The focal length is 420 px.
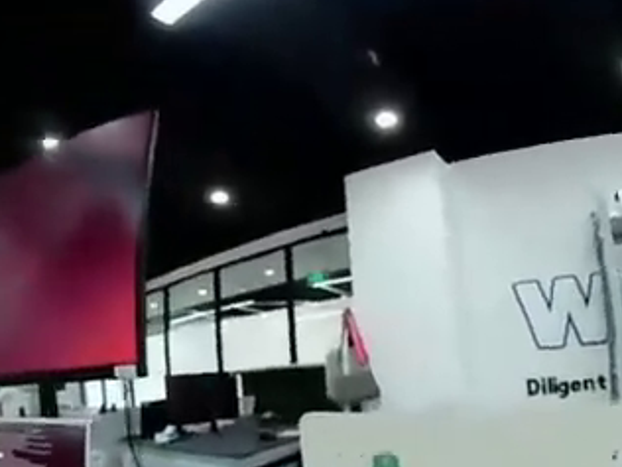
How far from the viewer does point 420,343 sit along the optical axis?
2.456 m

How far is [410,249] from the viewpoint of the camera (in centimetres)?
266.7

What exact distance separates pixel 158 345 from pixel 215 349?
1223mm

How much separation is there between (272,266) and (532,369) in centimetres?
279.2

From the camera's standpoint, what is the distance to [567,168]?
241.1 cm

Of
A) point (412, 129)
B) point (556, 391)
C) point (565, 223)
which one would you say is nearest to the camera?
point (556, 391)

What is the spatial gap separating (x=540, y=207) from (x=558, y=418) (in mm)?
2619

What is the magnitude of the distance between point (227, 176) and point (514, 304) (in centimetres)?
281.8

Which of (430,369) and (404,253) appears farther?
(404,253)

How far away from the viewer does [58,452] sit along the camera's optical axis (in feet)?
1.655

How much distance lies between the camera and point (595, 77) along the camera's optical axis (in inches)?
91.12

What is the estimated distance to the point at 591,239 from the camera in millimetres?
2209

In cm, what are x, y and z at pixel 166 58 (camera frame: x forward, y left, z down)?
(244.7, 94.8, -118.8)

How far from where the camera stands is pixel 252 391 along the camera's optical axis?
377.5 cm

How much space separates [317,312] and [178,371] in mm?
2255

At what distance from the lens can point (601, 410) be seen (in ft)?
0.684

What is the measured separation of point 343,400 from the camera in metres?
2.455

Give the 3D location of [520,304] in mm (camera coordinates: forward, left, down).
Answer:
(2383, -1328, 404)

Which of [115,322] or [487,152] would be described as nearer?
[115,322]

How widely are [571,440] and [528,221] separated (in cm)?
259.9

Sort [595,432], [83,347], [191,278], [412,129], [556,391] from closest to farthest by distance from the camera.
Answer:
[595,432]
[83,347]
[556,391]
[412,129]
[191,278]

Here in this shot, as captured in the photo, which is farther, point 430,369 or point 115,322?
point 430,369

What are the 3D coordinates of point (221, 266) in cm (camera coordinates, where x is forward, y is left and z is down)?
(479.0, 104.4, 35.9)
